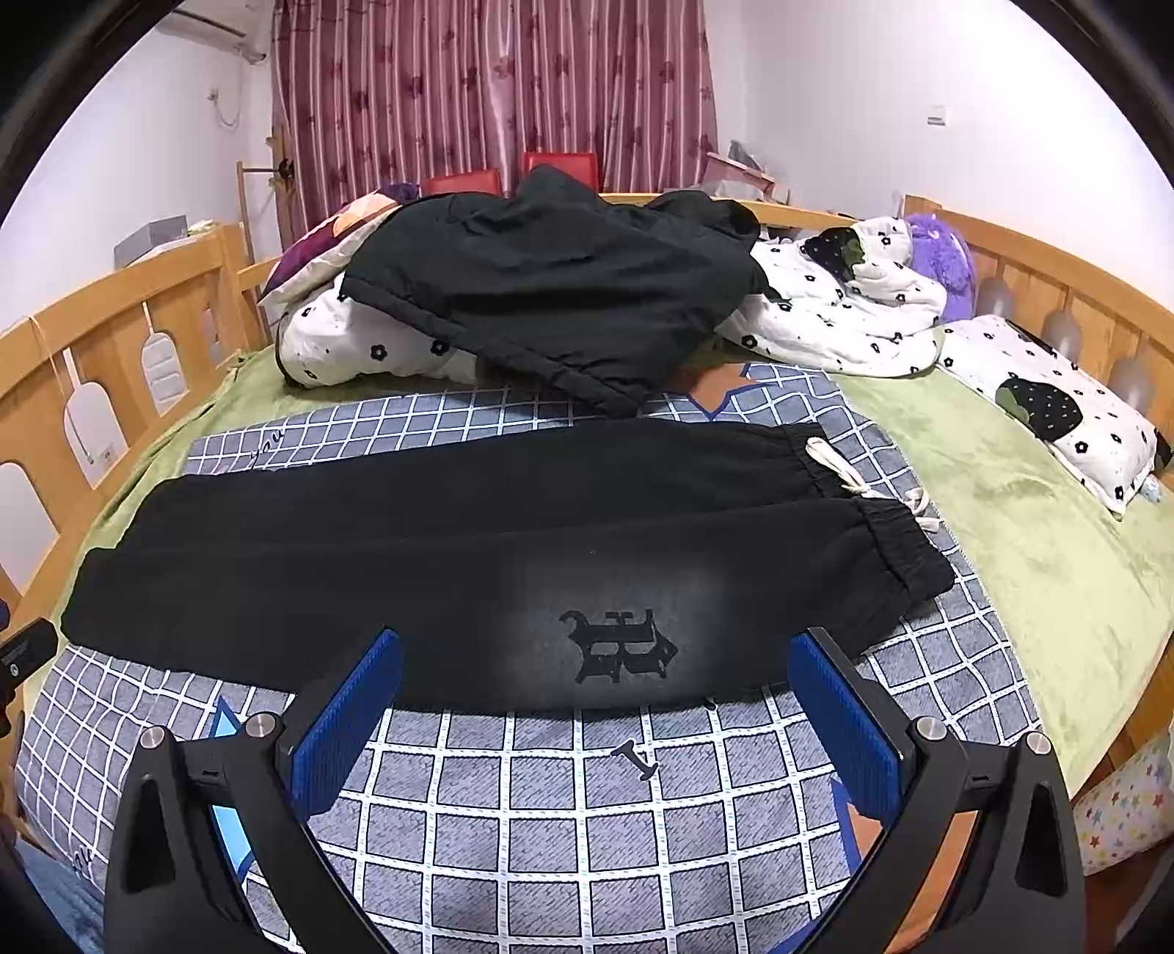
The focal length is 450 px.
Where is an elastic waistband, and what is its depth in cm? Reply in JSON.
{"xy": [892, 544], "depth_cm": 30.7}
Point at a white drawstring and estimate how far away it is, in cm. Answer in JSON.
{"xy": [859, 481], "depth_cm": 37.1}
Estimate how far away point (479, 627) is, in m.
0.290
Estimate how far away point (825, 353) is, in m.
0.672
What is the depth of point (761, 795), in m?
0.208
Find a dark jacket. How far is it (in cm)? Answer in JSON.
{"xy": [558, 294], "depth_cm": 50.6}
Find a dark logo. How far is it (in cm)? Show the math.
Location: (617, 646)
Edge pixels: (578, 647), (674, 645)
Apparent size = sqrt((674 - 578)^2 + (647 - 645)^2) = 96 px
Physical size: about 6.2 cm
Distance = focal length * physical size / apparent size = 450 * 6.2 / 96 = 29.1 cm
